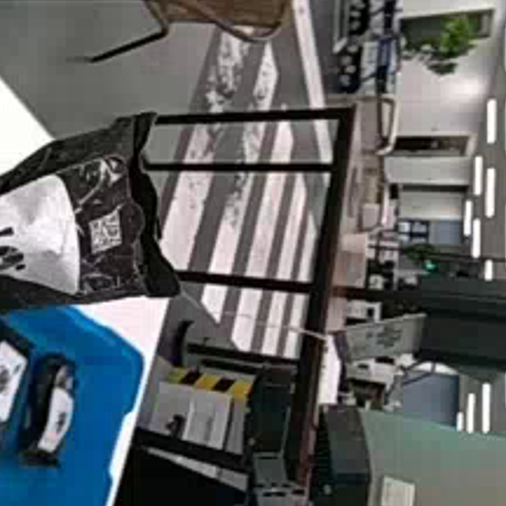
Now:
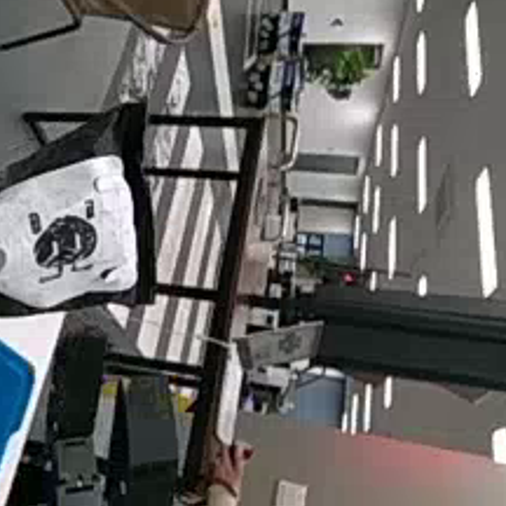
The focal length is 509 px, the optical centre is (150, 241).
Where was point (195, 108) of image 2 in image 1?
[283, 101]
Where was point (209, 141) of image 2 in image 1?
[299, 134]
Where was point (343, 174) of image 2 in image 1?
[449, 156]
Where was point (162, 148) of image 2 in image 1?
[252, 143]
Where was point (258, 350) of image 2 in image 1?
[356, 343]
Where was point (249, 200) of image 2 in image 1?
[342, 190]
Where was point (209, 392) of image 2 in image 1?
[306, 385]
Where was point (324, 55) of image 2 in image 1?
[423, 28]
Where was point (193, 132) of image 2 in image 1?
[282, 125]
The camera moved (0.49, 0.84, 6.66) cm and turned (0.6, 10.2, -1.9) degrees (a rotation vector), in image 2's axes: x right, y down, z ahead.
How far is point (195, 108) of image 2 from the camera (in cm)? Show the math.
Same point in image 1: (283, 101)
Lens distortion: small
Corrected for the turn = (283, 101) rotated by (-0.6, -10.2, 1.9) degrees = (194, 114)
Shift in y = 114 − 108 = 6 px, too small to triangulate
Depth by eye ≈ 477.6 cm
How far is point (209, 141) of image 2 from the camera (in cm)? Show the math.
Same point in image 1: (299, 134)
Lens distortion: small
Corrected for the turn = (299, 134) rotated by (-0.6, -10.2, 1.9) degrees = (208, 147)
Shift in y = 147 − 141 = 6 px, too small to triangulate
Depth by eye ≈ 553.9 cm
